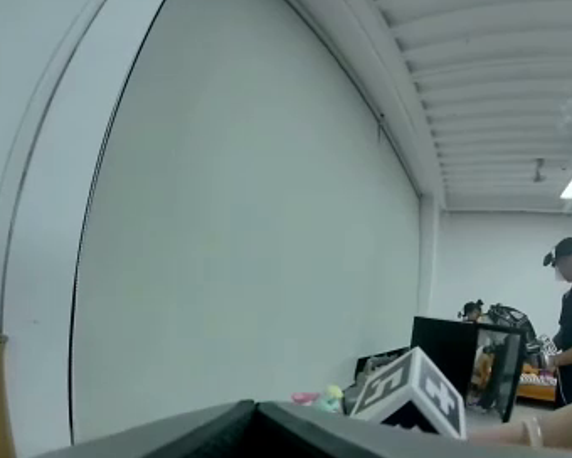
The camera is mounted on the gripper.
What's the depth of point (x=120, y=243) in this frame?
a. 0.84 meters
b. 0.52 meters
Answer: b
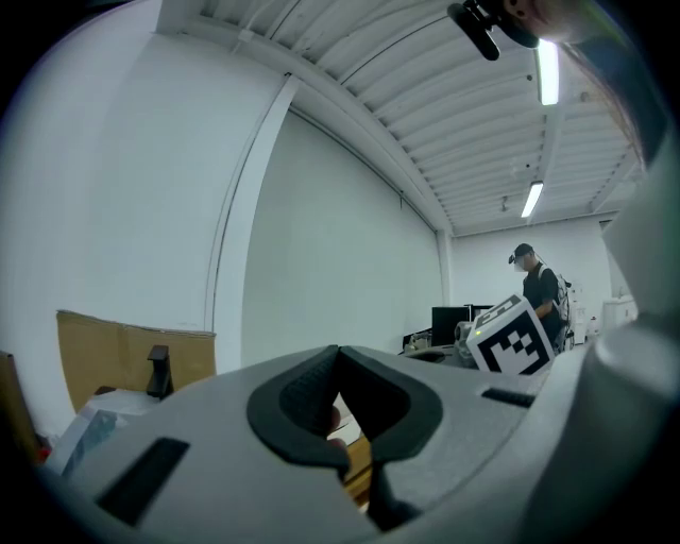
What's the depth of point (x=299, y=344) in this frame?
a. 0.58 meters
b. 0.87 meters
Answer: b
